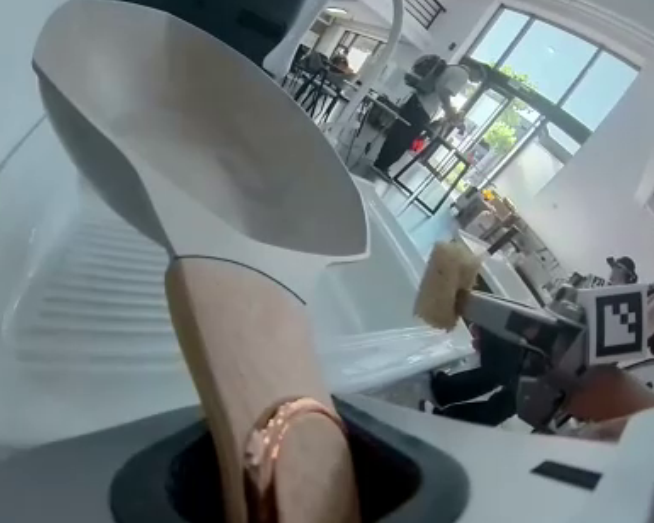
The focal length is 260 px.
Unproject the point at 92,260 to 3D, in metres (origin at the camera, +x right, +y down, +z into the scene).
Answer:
(-0.242, -0.003, 0.201)

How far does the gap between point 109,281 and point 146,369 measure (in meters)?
0.107

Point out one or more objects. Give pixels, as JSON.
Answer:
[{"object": "smooth wooden handle", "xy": [245, 347]}]

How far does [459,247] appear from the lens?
268 mm

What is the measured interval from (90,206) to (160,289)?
0.171 metres

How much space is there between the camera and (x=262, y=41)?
0.487 metres

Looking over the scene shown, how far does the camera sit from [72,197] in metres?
0.225

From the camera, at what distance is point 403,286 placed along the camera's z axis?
47.9cm

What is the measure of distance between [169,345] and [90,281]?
106 millimetres

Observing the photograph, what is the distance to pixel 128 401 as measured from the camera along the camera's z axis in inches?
5.26

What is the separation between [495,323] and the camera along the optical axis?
0.228 metres

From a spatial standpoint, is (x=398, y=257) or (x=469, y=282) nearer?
(x=469, y=282)

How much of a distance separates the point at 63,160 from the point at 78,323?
24.1 centimetres

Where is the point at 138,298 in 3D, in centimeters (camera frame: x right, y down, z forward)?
(-18.2, 3.5, 20.6)

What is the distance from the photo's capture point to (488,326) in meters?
0.232

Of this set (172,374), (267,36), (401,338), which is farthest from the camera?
(267,36)

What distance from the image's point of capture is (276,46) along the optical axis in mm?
512
